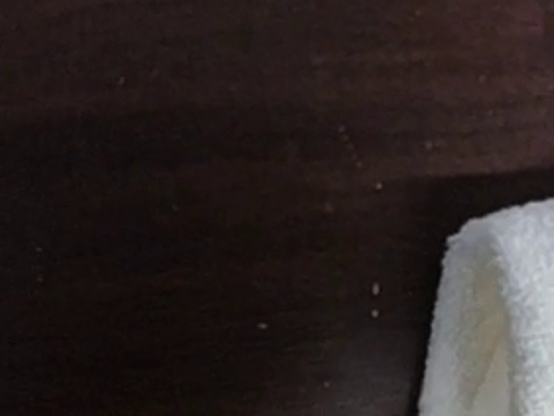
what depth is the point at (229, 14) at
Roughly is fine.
0.15 metres
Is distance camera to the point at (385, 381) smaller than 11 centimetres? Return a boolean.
false
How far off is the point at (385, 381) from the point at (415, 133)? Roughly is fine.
0.06 metres
